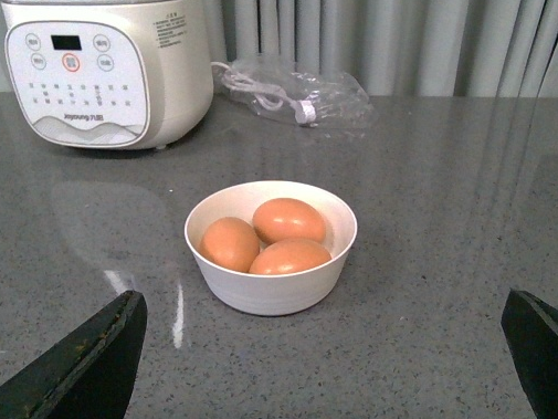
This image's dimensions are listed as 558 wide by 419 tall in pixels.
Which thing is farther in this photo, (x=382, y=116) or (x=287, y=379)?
(x=382, y=116)

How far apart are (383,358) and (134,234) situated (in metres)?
0.231

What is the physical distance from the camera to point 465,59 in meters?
0.712

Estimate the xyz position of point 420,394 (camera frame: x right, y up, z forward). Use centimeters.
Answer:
(7.8, -10.1, 24.1)

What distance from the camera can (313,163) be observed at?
500 mm

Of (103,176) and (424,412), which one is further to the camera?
(103,176)

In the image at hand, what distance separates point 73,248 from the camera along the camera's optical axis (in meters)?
0.363

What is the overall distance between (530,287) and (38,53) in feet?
1.619

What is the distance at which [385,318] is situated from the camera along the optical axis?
29.0 centimetres

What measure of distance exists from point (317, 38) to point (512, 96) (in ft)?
1.097

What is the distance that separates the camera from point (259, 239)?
0.339 meters

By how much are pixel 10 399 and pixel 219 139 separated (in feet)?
1.678

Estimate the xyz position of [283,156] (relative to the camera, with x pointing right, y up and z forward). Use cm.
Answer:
(0.5, 6.2, 51.6)

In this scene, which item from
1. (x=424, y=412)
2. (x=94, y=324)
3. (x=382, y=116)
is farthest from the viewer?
(x=382, y=116)

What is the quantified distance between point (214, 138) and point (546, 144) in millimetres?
415

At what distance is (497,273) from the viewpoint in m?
0.327

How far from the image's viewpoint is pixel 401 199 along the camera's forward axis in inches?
16.71

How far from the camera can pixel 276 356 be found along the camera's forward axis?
10.41 inches

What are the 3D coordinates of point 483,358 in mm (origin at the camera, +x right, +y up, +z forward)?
(122, -89, 261)

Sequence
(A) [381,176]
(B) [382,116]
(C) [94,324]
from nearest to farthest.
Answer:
1. (C) [94,324]
2. (A) [381,176]
3. (B) [382,116]

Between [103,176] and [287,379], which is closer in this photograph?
[287,379]

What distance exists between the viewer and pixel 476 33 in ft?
2.255

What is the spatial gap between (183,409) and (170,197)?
239 millimetres
